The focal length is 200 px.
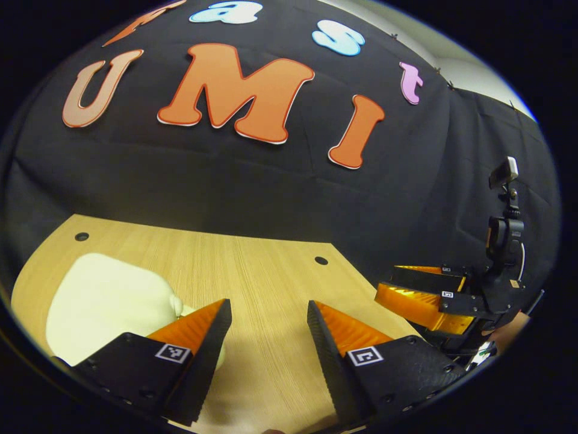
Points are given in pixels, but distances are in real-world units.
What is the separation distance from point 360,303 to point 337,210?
0.392 m

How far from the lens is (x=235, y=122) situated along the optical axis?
437 mm

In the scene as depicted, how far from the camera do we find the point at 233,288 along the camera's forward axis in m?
0.461

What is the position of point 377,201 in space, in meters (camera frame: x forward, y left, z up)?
(0.735, -0.368, 0.073)

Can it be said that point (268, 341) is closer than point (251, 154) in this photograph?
Yes

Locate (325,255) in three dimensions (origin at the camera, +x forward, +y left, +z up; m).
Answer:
(0.757, -0.149, -0.177)

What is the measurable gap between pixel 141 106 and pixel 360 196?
2.645ft

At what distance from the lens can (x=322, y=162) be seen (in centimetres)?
58.8

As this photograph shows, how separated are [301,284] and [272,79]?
668mm

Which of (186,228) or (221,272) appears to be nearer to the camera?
(221,272)

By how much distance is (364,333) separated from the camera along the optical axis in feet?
0.287

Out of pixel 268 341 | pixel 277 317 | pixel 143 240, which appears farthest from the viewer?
pixel 143 240

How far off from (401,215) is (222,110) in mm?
743

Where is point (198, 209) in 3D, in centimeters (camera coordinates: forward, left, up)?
(57.3, 29.1, 2.9)

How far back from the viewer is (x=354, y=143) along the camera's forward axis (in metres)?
0.563

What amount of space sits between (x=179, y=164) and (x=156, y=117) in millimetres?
177

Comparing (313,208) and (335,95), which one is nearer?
(335,95)

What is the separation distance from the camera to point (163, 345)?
5.7 centimetres

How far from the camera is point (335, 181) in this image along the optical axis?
0.637 meters

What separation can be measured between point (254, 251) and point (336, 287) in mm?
314

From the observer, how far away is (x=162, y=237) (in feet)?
1.793

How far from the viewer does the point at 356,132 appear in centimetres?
53.8

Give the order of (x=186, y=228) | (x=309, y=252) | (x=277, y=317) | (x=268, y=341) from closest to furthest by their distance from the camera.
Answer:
1. (x=268, y=341)
2. (x=277, y=317)
3. (x=186, y=228)
4. (x=309, y=252)
